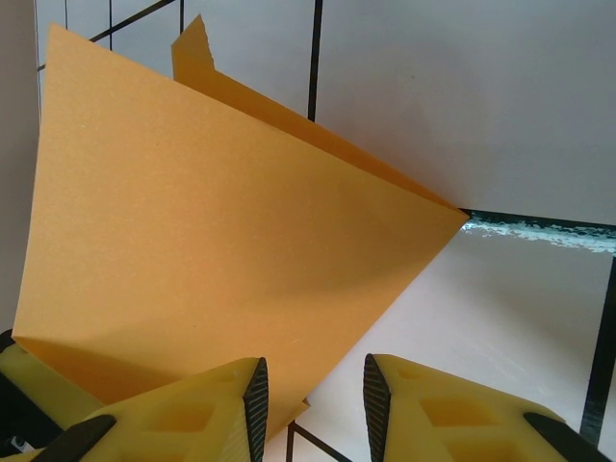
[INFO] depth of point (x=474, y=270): 0.108 meters
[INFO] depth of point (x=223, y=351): 0.130 meters
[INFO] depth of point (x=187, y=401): 0.071 meters
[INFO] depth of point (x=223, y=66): 0.181 meters
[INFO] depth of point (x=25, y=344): 0.122 meters
